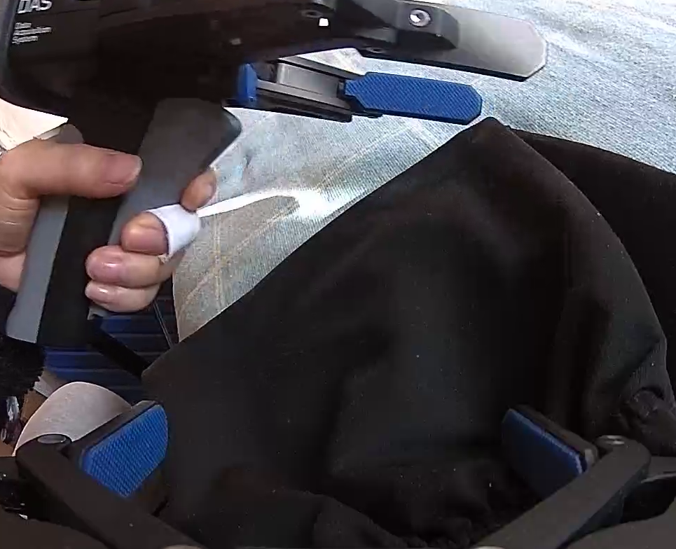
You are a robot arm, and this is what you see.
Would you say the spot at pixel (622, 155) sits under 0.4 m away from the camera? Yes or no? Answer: yes
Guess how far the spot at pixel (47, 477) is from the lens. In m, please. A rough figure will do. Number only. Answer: 0.07
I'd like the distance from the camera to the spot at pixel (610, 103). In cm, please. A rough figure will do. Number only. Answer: 21
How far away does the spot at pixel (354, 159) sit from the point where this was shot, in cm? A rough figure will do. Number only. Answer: 30
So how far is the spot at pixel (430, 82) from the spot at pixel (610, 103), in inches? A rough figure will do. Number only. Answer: 3
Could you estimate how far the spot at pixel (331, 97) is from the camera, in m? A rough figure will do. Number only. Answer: 0.22
